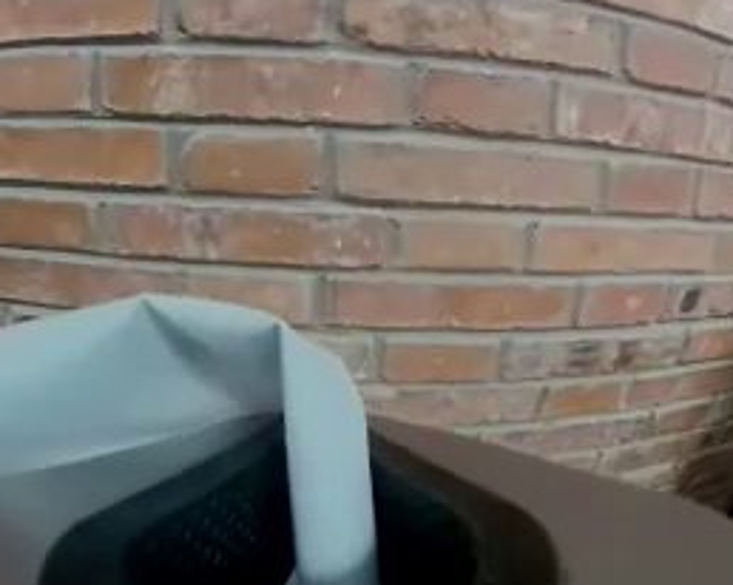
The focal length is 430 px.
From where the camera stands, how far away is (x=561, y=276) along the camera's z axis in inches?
15.47

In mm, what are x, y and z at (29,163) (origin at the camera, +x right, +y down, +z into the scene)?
(-278, -97, 280)

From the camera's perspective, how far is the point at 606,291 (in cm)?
40.9

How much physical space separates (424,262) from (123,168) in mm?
261

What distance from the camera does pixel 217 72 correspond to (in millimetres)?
272

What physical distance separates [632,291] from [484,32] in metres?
0.297

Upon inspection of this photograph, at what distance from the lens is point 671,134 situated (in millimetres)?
343

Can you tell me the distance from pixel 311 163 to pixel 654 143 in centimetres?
31.3

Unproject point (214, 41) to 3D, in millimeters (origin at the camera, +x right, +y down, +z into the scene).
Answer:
(-109, -181, 264)

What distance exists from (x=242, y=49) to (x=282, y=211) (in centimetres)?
12.9

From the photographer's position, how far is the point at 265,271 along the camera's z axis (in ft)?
1.155

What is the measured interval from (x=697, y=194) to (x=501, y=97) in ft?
0.806

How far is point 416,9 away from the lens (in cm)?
27.1

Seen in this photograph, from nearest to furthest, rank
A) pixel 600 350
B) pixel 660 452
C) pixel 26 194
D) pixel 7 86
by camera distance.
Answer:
pixel 7 86 < pixel 26 194 < pixel 600 350 < pixel 660 452

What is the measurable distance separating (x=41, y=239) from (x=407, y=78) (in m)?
0.340

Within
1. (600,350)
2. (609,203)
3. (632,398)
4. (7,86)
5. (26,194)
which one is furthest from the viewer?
(632,398)

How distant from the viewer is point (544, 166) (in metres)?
0.340

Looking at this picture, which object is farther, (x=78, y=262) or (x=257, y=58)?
(x=78, y=262)

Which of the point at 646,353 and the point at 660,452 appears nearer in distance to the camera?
the point at 646,353

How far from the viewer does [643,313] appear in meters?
0.431

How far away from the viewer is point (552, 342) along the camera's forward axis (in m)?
0.427

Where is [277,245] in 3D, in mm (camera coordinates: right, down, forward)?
(-73, -37, 342)
